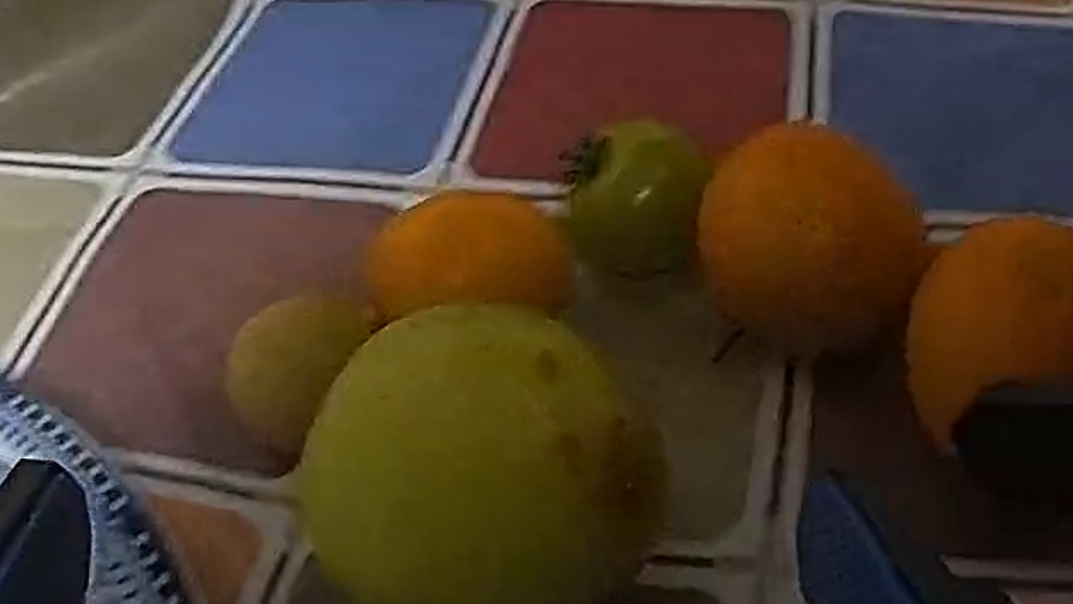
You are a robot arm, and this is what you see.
**Counting objects from the left edge of the photo, would the small orange fruit seen at (1017, 302) be counted before the large green fruit seen at (485, 479)?
1. yes 2. no**
2.

**If I put my fingers on the right side of the large green fruit seen at (485, 479), from the camera's view, are they between the large green fruit seen at (485, 479) and the small orange fruit seen at (1017, 302)?
1. no 2. yes**
2.

